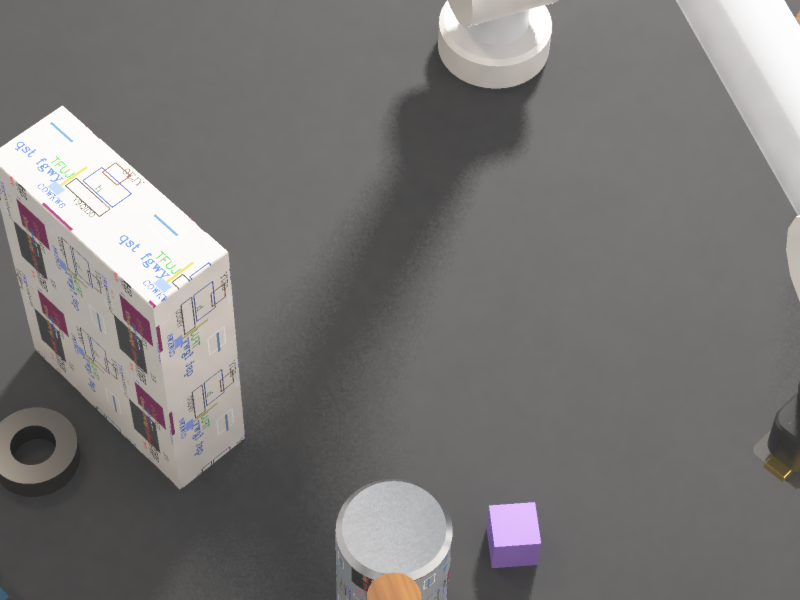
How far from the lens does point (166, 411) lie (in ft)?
4.243

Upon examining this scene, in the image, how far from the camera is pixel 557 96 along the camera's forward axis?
5.209 ft

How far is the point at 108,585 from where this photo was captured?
4.385ft

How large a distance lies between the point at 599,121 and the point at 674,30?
119 millimetres

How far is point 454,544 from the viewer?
1359mm

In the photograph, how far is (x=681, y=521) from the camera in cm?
137.3

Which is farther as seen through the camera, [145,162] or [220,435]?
[145,162]

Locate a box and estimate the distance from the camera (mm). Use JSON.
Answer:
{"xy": [123, 295], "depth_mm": 1217}

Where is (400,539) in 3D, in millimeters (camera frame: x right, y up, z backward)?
(0, -150, -1238)

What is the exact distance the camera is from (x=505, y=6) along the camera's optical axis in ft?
4.988

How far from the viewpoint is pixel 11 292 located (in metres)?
1.470

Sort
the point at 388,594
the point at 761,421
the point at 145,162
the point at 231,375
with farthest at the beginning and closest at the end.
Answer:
the point at 145,162
the point at 761,421
the point at 231,375
the point at 388,594

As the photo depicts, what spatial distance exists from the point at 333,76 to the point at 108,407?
1.189 feet

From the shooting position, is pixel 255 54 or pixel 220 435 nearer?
pixel 220 435

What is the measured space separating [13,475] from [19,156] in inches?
9.43

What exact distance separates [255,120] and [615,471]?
0.414 m

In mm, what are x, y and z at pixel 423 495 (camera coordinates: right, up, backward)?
(15, -124, -1255)

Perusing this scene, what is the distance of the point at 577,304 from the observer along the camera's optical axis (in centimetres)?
147.4
